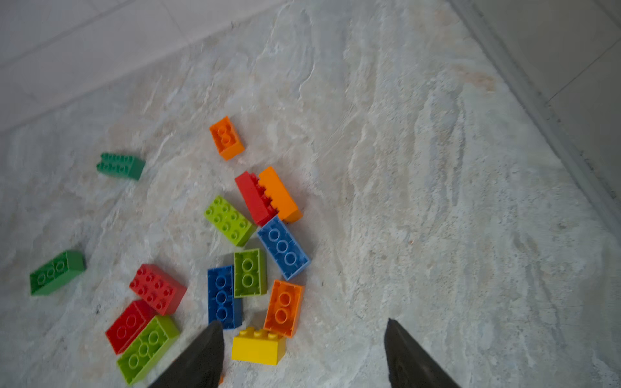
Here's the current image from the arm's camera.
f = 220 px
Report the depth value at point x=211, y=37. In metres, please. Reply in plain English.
From the lens, point x=211, y=37 is about 0.416 m away.
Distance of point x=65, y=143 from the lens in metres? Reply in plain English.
Relative to the camera, point x=65, y=143 sits at a depth of 0.422 m.
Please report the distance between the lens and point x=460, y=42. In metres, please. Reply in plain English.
Point x=460, y=42 has a depth from the camera of 0.297 m.
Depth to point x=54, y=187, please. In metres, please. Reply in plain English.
The estimated depth of point x=54, y=187 from the camera is 0.393 m.
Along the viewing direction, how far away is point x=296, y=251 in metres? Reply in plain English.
Point x=296, y=251 appears at a camera distance of 0.249 m.
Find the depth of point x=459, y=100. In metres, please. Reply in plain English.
The distance from the camera to point x=459, y=100 comes out to 0.275 m.
